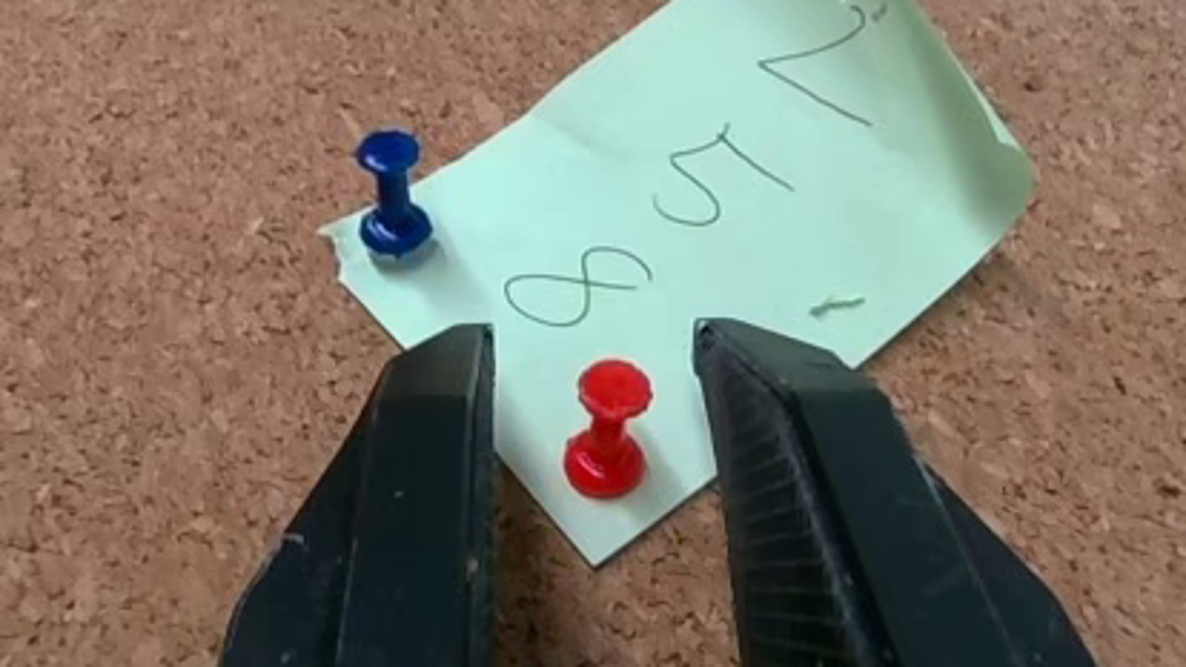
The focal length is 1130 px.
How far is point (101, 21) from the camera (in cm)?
15.7
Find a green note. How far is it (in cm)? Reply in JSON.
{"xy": [729, 210], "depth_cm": 13.2}
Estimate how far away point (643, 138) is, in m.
0.140
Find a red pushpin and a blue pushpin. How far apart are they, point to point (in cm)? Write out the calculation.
Red pushpin: pixel (605, 419), depth ≈ 10.5 cm
Blue pushpin: pixel (391, 190), depth ≈ 12.2 cm
Offset in the image plane ≈ 3.1 cm
Depth offset = 12.2 − 10.5 = 1.7 cm
Total distance = √(offset in the image plane² + depth offset²) = √(3.1² + 1.7²) = 3.5 cm
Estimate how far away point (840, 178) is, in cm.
13.6
